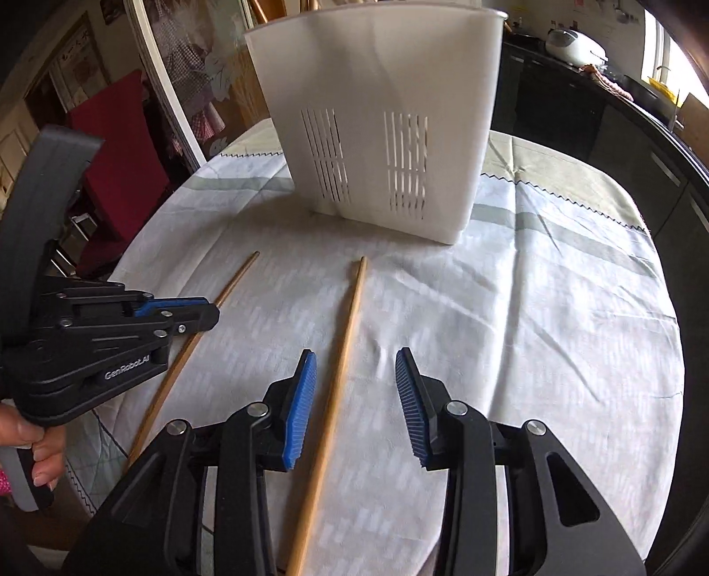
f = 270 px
Q1. Compare the depth of the spot at (336, 285) and the spot at (404, 487); which is closer to the camera?
A1. the spot at (404, 487)

Q2. Quick check: how far is the spot at (407, 151) from the pale tablecloth near (554, 332) (cm)? Round it. Spell it out.
A2. fourteen centimetres

Q3. Depth reading at the pale tablecloth near (554, 332) (cm)? Round it. Spell it out.
A3. fourteen centimetres

Q4. Out of the spot at (157, 166) and the spot at (407, 151), which is closer in?
A4. the spot at (407, 151)

Q5. What's the depth to the spot at (172, 397) (cm)? Round it. Spell it out.
A5. fifteen centimetres

